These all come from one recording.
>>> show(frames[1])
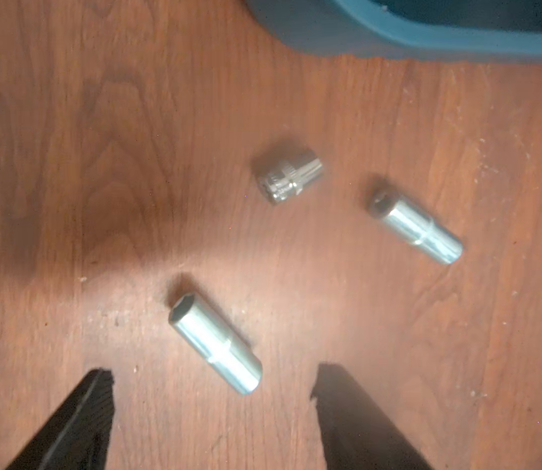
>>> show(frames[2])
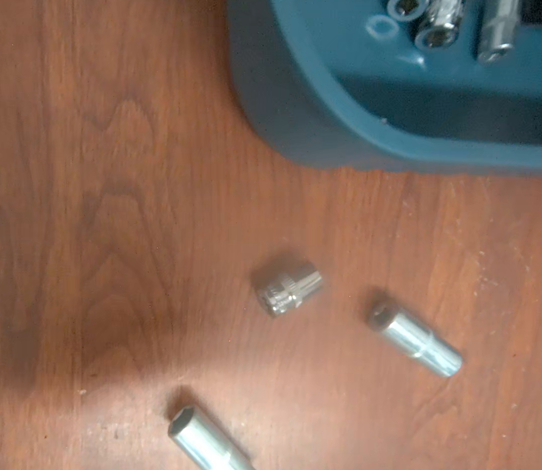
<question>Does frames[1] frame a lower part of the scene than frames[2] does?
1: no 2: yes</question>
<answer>2</answer>
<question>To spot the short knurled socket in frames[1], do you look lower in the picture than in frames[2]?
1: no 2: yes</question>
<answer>1</answer>
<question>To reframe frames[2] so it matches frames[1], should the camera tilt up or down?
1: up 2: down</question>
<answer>2</answer>
